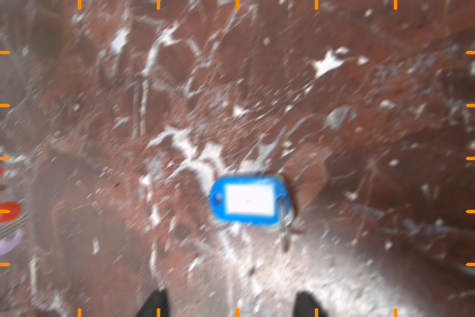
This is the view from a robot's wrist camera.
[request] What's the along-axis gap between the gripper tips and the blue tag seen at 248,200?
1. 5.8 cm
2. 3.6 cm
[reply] 1.
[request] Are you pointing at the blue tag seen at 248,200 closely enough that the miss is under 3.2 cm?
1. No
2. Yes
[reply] 2.
